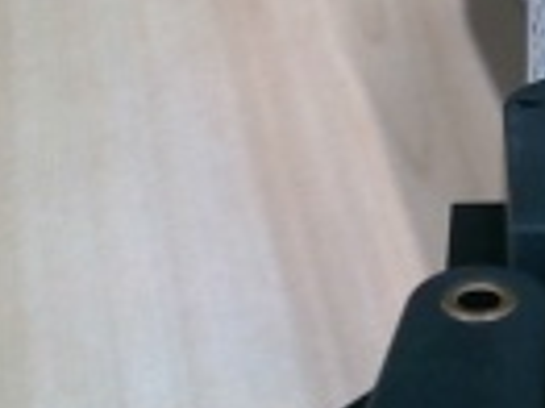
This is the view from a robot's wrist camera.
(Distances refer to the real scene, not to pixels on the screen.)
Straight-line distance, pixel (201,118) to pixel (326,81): 1.4in.
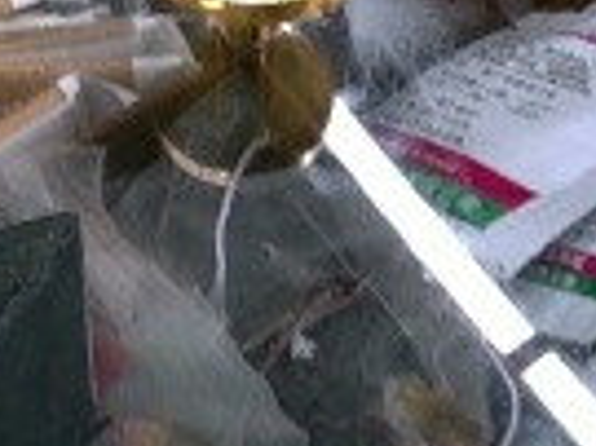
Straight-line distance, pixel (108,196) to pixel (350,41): 2.2in.
